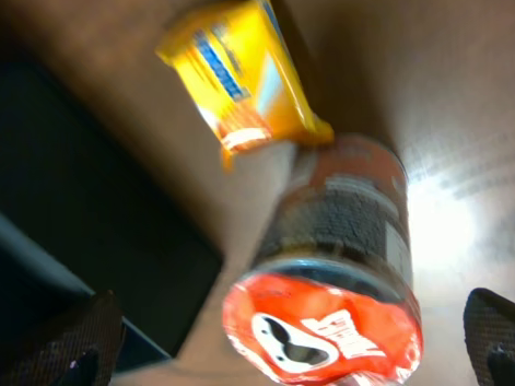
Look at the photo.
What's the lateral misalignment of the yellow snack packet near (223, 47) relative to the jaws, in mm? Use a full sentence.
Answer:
To line the gripper up with the yellow snack packet near (223, 47), it needs to move 28 mm to the left.
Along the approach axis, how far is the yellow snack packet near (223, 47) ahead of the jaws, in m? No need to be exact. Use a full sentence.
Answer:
Along the gripper's pointing direction, the yellow snack packet near (223, 47) lies ahead of the fingertips by 0.09 m.
